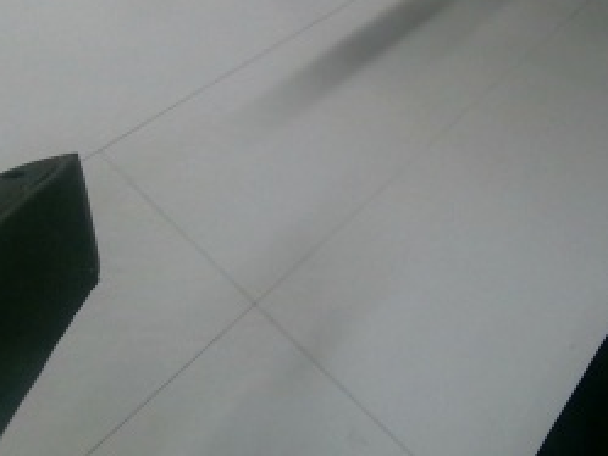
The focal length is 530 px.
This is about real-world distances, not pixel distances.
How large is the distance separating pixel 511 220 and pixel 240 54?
151 mm

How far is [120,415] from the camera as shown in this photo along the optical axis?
17.0 centimetres

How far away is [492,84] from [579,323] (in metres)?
0.133

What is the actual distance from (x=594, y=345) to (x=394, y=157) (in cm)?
11.4

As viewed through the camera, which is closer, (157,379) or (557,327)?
(157,379)

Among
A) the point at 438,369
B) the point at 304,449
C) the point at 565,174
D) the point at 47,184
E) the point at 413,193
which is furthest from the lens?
the point at 565,174

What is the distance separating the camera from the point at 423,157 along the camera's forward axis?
0.244 metres

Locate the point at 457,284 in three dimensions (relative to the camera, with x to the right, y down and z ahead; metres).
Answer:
(0.063, 0.023, 0.213)

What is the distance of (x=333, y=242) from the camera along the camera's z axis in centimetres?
21.4

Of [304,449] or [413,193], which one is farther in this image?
[413,193]

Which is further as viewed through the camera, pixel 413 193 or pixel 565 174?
pixel 565 174

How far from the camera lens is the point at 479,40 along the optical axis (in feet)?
0.961

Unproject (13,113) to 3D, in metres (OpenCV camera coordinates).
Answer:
(-0.121, -0.048, 0.223)

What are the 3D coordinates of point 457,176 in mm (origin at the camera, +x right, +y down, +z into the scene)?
(71, -24, 241)

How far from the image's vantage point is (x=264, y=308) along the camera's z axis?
0.643 feet

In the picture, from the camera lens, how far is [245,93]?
0.247 metres

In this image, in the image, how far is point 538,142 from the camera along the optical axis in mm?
260

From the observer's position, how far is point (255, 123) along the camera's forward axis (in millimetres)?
239

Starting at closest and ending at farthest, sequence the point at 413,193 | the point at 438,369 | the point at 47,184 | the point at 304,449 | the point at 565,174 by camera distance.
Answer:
1. the point at 47,184
2. the point at 304,449
3. the point at 438,369
4. the point at 413,193
5. the point at 565,174

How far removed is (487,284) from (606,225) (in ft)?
0.243

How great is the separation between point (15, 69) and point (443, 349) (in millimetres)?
216

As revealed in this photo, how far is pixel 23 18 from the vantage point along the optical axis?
0.820ft
